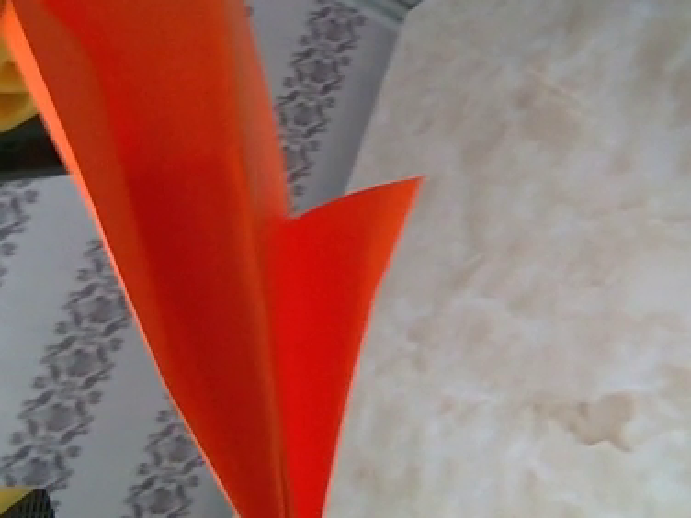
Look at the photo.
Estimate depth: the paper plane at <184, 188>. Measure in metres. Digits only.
0.15
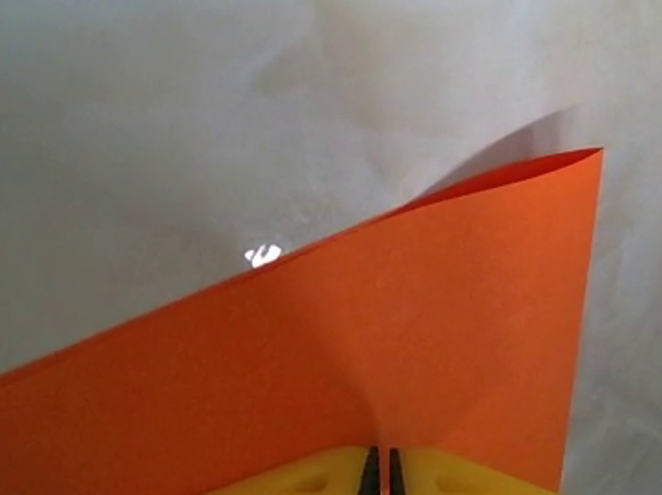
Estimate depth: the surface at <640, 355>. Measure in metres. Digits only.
0.14
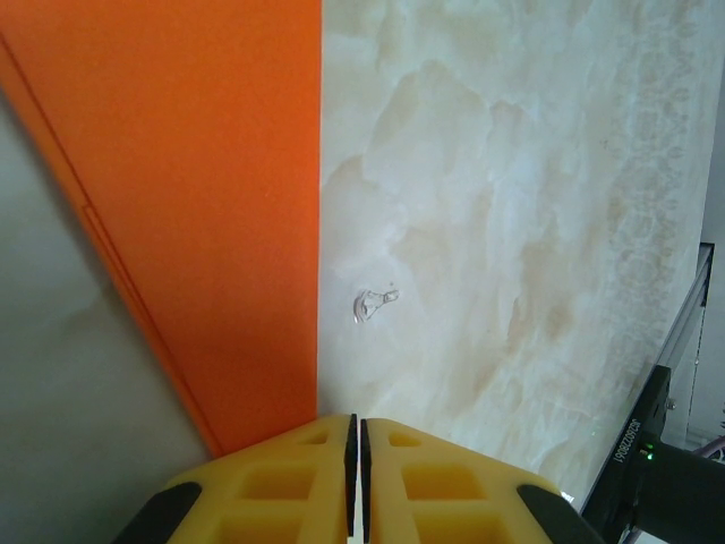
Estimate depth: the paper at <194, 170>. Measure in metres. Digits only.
0.06
